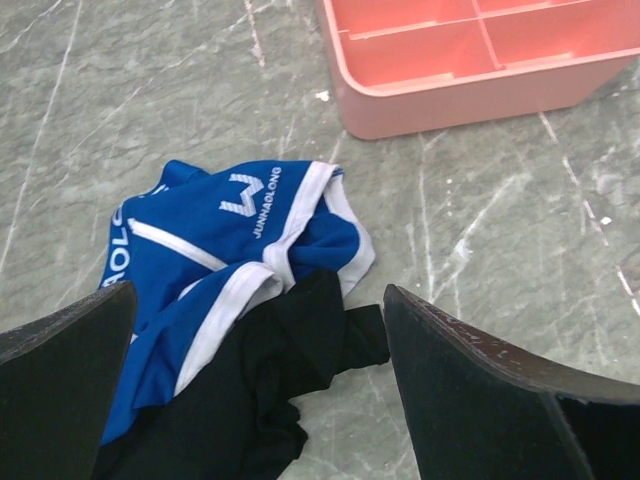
Moving the black cloth at (225, 434) toward the pink tray at (443, 62): is that a move to the left or to the right in this view? -> right
In the frame, which way do you look from the black cloth at (225, 434) to find the pink tray at (443, 62): down or up? -> up
